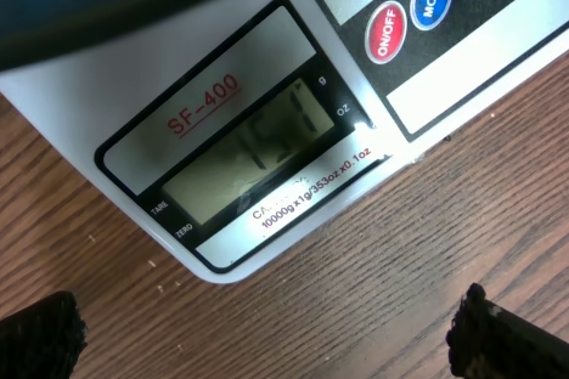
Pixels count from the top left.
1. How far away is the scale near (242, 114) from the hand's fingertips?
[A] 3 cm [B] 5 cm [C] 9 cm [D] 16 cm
[B] 5 cm
